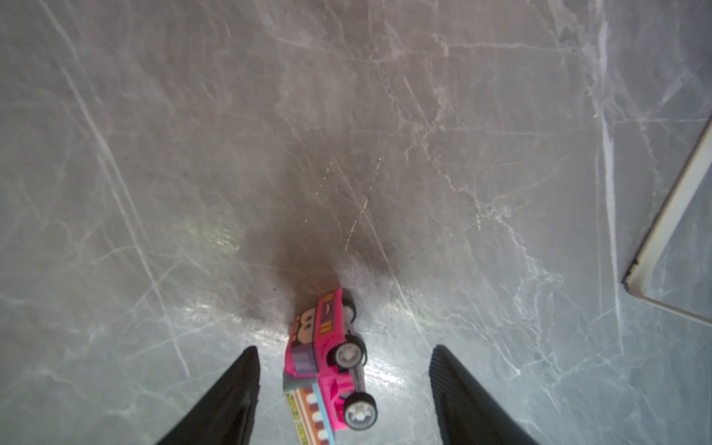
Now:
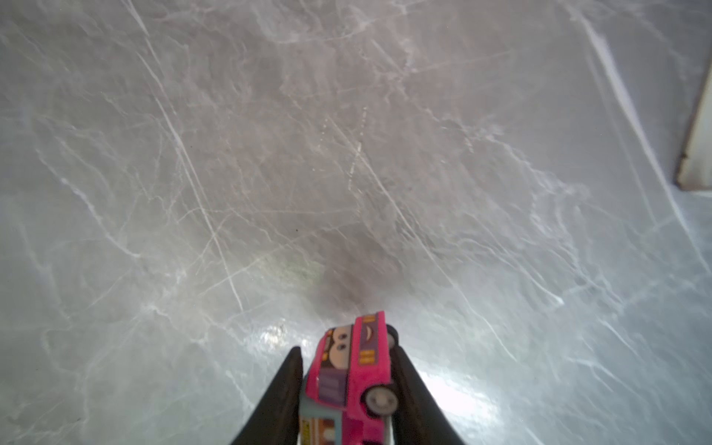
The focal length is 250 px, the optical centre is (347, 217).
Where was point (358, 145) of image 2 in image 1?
[365, 201]
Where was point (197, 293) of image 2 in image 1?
[121, 355]
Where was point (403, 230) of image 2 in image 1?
[396, 300]
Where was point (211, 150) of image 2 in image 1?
[159, 170]
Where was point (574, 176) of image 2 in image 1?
[556, 266]
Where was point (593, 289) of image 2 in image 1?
[544, 363]
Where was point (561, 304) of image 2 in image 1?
[518, 375]
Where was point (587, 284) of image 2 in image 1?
[542, 359]
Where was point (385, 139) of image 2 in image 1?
[396, 199]
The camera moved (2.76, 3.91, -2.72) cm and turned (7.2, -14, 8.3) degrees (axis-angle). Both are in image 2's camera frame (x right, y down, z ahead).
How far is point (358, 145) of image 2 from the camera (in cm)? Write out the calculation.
Same point in image 1: (365, 201)
Lens distortion: small
Corrected for the turn = (365, 201) rotated by (-7.2, 14, -8.3) degrees = (428, 225)
Parallax in y = 225 − 145 = 80 px
Pixels from centre = 225 − 217 = 8 px
Depth = (focal length × move down − pixels from centre × move ahead) / parallax = (250 × 3.91 − 8 × (-2.72)) / 80 = (977.5 − (-21.76)) / 80 = 999.26 / 80 = 12.5 cm
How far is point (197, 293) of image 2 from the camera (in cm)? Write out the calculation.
Same point in image 1: (121, 355)
Lens distortion: small, but non-square pixels can throw off triangulation
Estimated depth ≈ 14.2 cm
